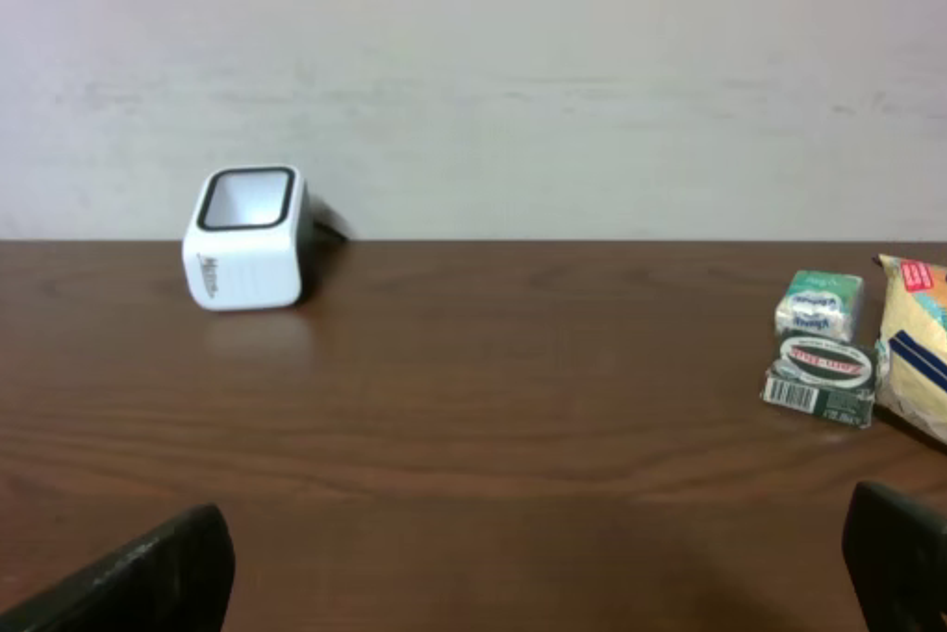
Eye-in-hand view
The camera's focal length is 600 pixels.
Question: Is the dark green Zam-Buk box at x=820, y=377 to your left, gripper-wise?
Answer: Nope

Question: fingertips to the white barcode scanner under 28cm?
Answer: Nope

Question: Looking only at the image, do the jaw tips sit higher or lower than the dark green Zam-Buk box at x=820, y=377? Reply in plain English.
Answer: In the image, the jaw tips appear lower than the dark green Zam-Buk box at x=820, y=377.

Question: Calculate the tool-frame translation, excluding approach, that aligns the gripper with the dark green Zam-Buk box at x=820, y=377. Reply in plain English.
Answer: The gripper should go 18.4cm right and 11.2cm down.

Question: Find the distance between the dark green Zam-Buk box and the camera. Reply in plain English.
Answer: Around 37.7cm.

